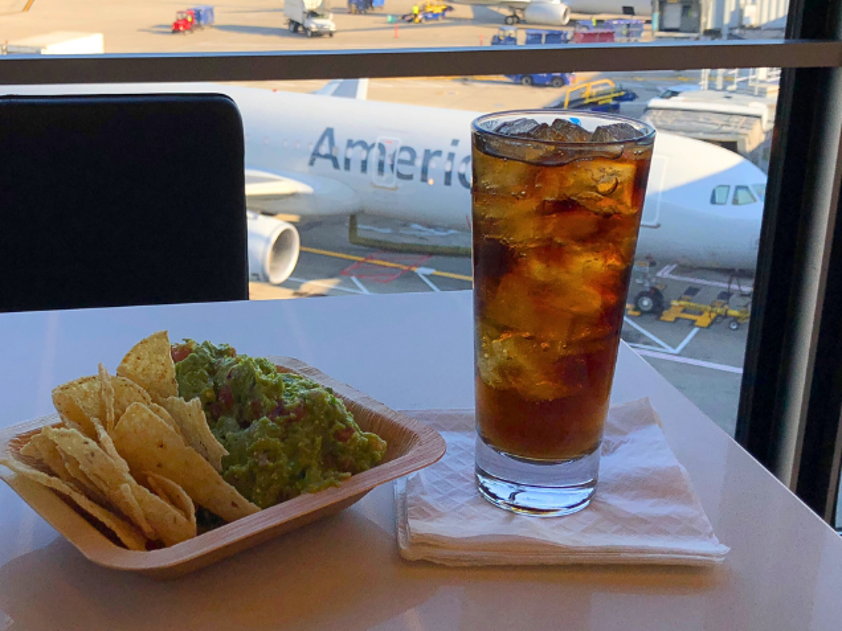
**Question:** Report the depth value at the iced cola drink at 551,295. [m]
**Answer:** That's 0.475 m.

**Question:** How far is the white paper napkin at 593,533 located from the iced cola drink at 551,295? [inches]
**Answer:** Just about 3.7 in.

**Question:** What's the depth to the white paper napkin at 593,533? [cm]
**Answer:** Somewhere near 48.2 cm.

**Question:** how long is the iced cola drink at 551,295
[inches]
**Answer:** That's around 6.2 in.

